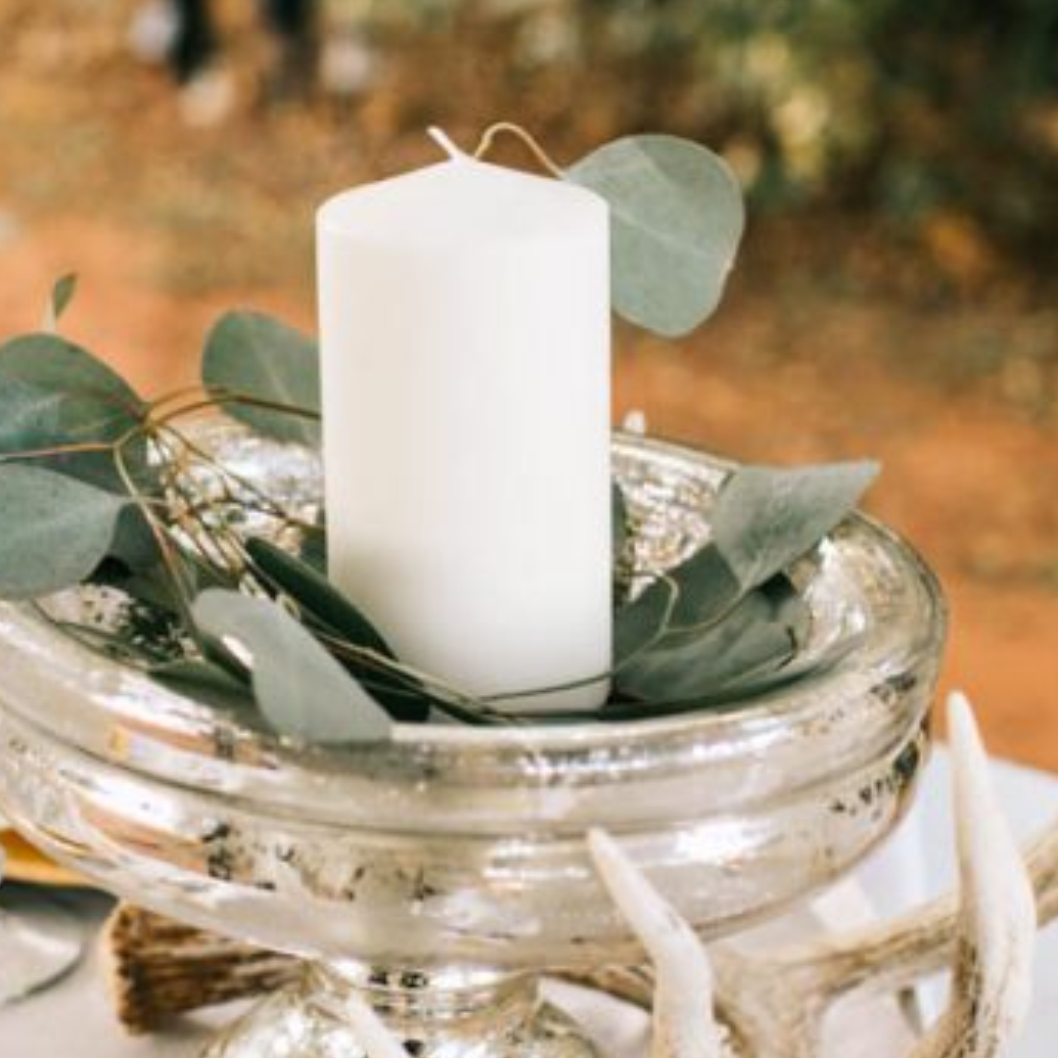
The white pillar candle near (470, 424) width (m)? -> 0.072 m
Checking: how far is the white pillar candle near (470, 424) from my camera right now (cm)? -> 93.0 cm
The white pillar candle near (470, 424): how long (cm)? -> 13.6 cm
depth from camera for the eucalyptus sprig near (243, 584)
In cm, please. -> 96.5 cm
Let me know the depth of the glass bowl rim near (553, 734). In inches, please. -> 34.5 in
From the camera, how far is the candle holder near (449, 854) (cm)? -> 87.5 cm
